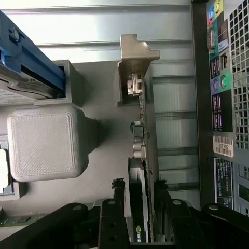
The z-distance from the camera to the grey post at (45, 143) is 8 cm.
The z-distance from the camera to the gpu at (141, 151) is 15 cm.
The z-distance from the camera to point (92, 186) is 22 cm.
